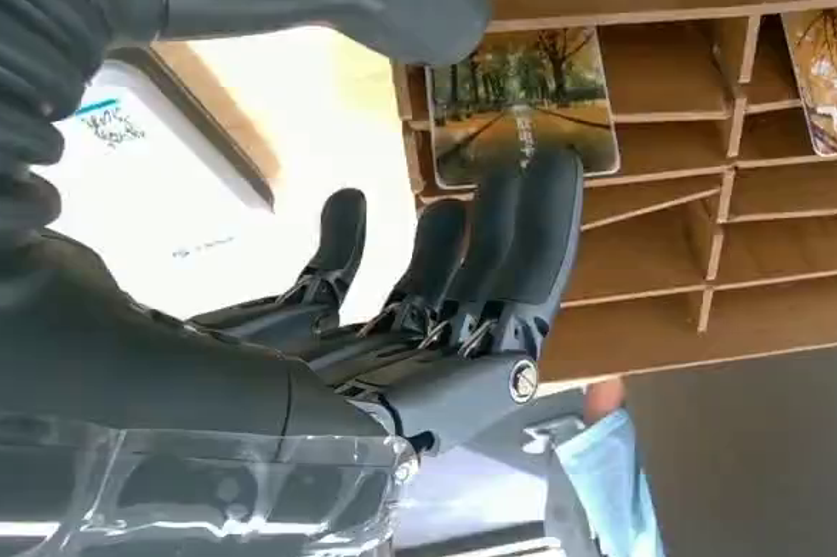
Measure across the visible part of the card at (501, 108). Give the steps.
Physical size ≈ 5.5 cm
Edge pixels: (431, 115), (607, 98)
Size in pixels = √((607 - 431)² + (115 - 98)²) = 177 px
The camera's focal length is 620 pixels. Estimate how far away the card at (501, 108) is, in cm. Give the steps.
Distance = focal length · physical size / size in pixels = 620 · 5.5 / 177 = 19.3 cm
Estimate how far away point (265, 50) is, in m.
0.261
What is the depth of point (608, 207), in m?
0.220
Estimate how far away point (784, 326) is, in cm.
26.1
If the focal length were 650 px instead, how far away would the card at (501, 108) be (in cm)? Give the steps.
Distance = focal length · physical size / size in pixels = 650 · 5.5 / 177 = 20.2 cm
